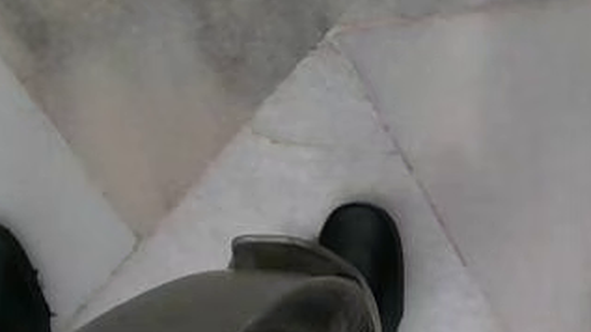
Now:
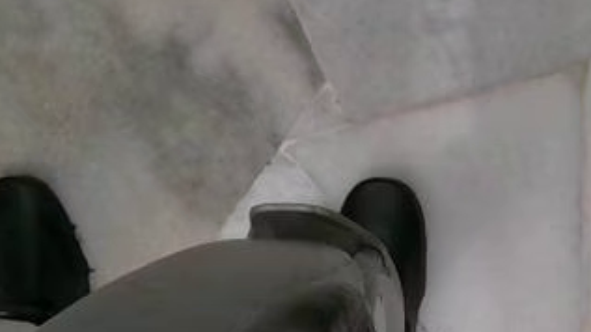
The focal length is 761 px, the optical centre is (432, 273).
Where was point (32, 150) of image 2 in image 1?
[71, 4]
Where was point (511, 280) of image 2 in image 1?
[543, 198]
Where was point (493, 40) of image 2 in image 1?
out of view
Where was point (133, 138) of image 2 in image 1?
[178, 5]
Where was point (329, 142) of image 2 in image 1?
[378, 34]
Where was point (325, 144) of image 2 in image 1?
[374, 35]
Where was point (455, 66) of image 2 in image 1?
out of view
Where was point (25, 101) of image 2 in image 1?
out of view
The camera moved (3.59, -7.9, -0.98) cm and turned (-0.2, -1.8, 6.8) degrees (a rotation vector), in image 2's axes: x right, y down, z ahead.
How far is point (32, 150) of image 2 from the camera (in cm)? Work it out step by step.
Match in image 1: (71, 4)
Lens distortion: small
With the camera's turn undone = (71, 4) rotated by (0.2, 1.8, -6.8) degrees = (71, 48)
Shift in y = 48 - 150 = -102 px
Pixels from centre = 48 - 273 = -225 px
Depth = (focal length * move down - pixels from centre * move ahead) / shift = (761 * (-7.9) - (-225) * (-0.98)) / (-102) = (-6011.9 - 220.5) / (-102) = -6232.4 / (-102) = 61.1 cm
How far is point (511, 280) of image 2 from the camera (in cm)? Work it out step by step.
Match in image 1: (543, 198)
Lens distortion: small
With the camera's turn undone = (543, 198) rotated by (0.2, 1.8, -6.8) degrees = (558, 181)
Shift in y = 181 - 280 = -99 px
Pixels from centre = 181 - 273 = -92 px
Depth = (focal length * move down - pixels from centre * move ahead) / shift = (761 * (-7.9) - (-92) * (-0.98)) / (-99) = (-6011.9 - 90.16) / (-99) = -6102.06 / (-99) = 61.6 cm
